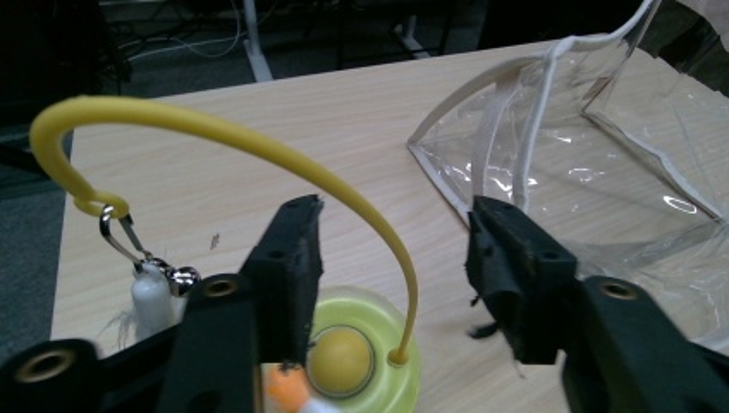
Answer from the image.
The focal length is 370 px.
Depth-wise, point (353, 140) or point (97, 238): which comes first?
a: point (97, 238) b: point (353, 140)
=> a: point (97, 238)
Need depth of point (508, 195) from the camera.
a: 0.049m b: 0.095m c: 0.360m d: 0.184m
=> c: 0.360m
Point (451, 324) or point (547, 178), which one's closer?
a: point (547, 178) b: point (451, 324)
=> b: point (451, 324)
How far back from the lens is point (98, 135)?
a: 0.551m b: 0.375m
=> b: 0.375m
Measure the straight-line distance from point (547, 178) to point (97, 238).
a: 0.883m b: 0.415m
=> b: 0.415m
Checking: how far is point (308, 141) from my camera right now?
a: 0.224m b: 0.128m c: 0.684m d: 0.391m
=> d: 0.391m
